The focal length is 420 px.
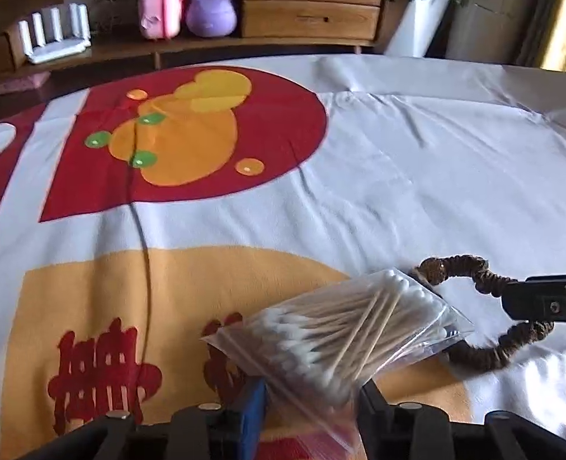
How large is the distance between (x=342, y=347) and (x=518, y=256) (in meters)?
0.160

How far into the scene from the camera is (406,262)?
23.2 cm

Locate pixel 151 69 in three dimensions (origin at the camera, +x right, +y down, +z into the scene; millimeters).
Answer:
(-529, -659, 1554)

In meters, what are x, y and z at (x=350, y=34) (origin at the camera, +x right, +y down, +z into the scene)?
(0.246, -0.756, 1.477)

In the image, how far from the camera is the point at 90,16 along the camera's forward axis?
143.6 cm

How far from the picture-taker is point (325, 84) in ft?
1.284

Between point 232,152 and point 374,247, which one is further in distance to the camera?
point 232,152

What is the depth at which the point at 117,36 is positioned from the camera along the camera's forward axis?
4.743 feet

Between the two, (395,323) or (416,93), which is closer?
(395,323)

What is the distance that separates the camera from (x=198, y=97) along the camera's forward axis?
1.179 ft

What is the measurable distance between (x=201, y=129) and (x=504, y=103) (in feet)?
1.102

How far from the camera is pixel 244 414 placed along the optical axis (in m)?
0.107

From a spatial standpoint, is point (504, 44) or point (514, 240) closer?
point (514, 240)

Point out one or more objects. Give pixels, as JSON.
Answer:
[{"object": "brown braided hair tie", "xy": [475, 317]}]

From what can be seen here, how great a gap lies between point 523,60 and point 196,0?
1302 millimetres

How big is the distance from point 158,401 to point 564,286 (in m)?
0.180

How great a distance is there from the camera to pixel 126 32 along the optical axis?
1463mm

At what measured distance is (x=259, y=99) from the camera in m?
0.357
